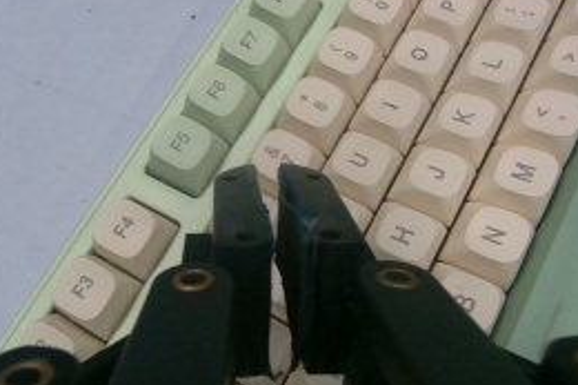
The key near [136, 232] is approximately 0.019 m in width.
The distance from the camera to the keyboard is 0.130 m.
